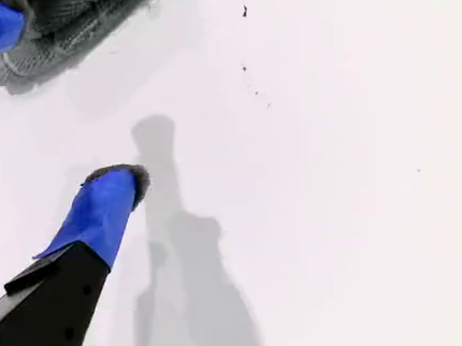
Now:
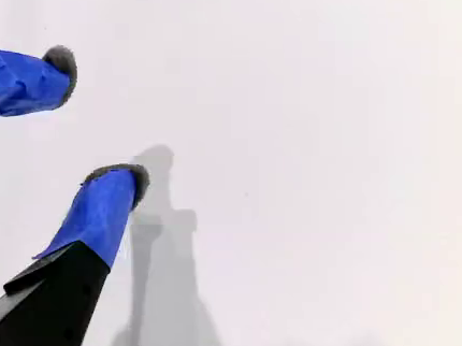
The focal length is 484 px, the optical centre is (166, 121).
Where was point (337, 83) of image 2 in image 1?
[182, 117]
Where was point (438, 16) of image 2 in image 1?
[230, 65]
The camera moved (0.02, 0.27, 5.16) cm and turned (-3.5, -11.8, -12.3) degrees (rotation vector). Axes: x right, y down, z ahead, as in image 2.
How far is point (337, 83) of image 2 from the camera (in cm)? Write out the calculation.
In image 1: (182, 117)
Lens distortion: small
With the camera's turn undone = (182, 117) rotated by (3.5, 11.8, 12.3) degrees = (287, 101)
Disparity in x = 287 − 337 = -50 px
Pixels from centre = 287 − 166 = 121 px
Depth = (focal length × move right − pixels from centre × move ahead) / disparity = (484 × 0.02 − 121 × 5.16) / (-50) = (9.68 − 624.36) / (-50) = -614.68 / (-50) = 12.3 cm
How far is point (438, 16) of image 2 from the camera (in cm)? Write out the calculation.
In image 1: (230, 65)
Lens distortion: small
With the camera's turn undone = (230, 65) rotated by (3.5, 11.8, 12.3) degrees = (351, 58)
Disparity in x = 351 − 438 = -87 px
Pixels from centre = 351 − 166 = 185 px
Depth = (focal length × move right − pixels from centre × move ahead) / disparity = (484 × 0.02 − 185 × 5.16) / (-87) = (9.68 − 954.6) / (-87) = -944.92 / (-87) = 10.9 cm
